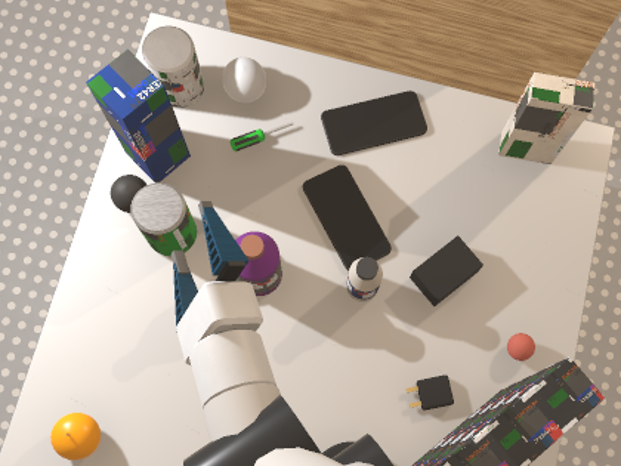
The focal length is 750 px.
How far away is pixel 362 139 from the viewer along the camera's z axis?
3.893ft

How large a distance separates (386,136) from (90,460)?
0.647 meters

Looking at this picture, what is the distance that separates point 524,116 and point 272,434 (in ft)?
2.091

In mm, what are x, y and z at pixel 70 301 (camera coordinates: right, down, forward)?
(-348, 100, 1114)

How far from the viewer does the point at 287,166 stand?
3.876 ft

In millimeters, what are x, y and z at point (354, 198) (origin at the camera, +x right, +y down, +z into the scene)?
(67, -51, 1156)

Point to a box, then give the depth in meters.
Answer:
(507, 431), 0.759 meters

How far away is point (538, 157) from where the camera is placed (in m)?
1.168

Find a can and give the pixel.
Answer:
[175,64]

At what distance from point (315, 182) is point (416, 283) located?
0.218 meters

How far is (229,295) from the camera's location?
0.712 metres

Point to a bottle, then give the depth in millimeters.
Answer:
(260, 262), 1012 millimeters

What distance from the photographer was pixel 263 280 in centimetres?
103.9

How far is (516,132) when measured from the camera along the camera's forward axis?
3.635 ft

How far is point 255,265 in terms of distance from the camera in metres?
1.012

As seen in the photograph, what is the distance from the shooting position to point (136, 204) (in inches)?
41.09
